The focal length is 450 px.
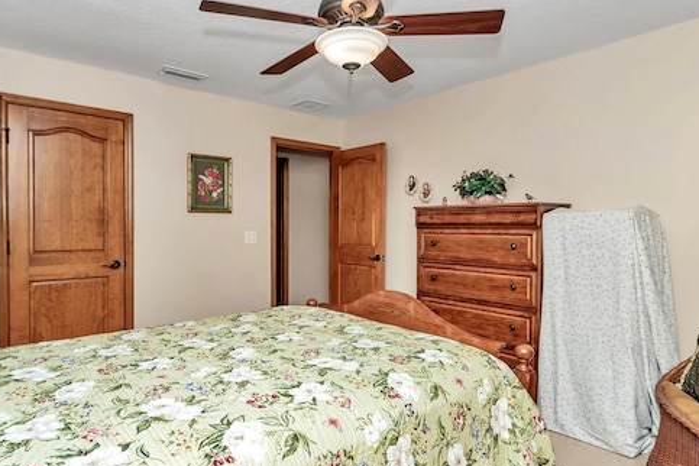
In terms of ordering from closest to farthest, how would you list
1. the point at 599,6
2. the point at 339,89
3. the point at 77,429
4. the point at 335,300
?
1. the point at 77,429
2. the point at 599,6
3. the point at 339,89
4. the point at 335,300

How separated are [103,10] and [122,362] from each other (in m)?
1.96

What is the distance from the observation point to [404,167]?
4366 mm

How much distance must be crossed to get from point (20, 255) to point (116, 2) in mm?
1923

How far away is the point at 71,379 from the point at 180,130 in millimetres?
2763

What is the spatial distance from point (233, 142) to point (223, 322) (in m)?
2.22

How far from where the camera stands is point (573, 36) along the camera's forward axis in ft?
9.33

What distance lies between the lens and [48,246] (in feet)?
10.8

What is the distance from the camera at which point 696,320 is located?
2.69 metres

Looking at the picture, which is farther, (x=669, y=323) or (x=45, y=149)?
(x=45, y=149)

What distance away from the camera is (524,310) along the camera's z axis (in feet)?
9.77

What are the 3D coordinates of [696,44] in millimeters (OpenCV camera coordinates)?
(2024, -1102, 2631)

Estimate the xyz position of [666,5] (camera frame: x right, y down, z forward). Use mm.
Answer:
(1714, -1234, 2438)

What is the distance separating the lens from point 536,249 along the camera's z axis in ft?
9.60

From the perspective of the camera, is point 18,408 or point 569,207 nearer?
point 18,408

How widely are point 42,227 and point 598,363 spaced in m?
3.84

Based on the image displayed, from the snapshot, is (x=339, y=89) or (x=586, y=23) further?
(x=339, y=89)

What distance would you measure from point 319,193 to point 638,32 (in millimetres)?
3765

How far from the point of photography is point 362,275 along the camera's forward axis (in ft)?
15.3

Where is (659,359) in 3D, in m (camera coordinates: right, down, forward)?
(1.81, 0.74, 2.66)

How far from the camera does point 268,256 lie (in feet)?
14.6

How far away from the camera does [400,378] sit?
5.17ft

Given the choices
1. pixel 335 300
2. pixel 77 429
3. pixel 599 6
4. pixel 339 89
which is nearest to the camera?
pixel 77 429
